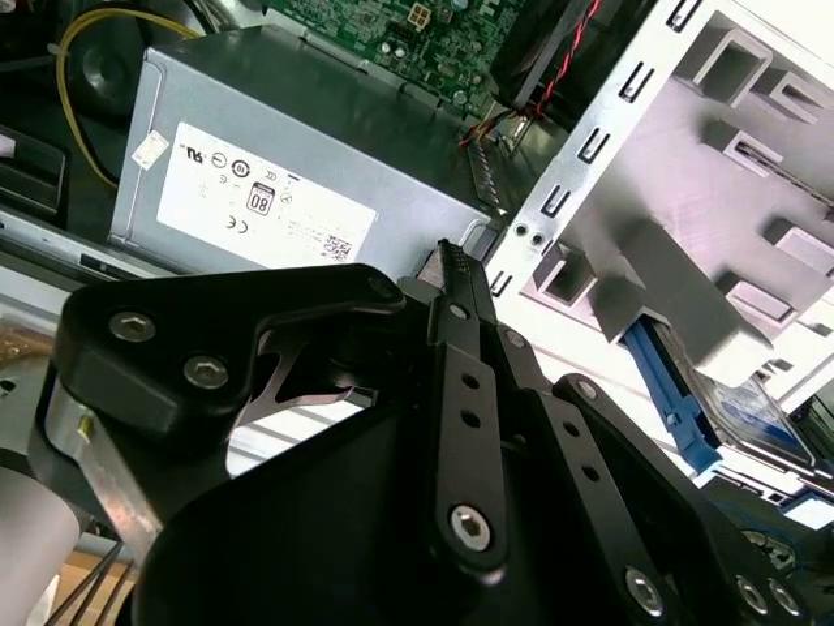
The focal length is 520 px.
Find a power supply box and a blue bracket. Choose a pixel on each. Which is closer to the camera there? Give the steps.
Power supply box: at (274, 157), depth ≈ 18.9 cm
Blue bracket: at (679, 410), depth ≈ 28.8 cm
Comparison: 18.9 < 28.8
Closer to the camera: power supply box
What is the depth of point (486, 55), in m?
0.294
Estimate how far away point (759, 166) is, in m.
0.312
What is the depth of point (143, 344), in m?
0.074
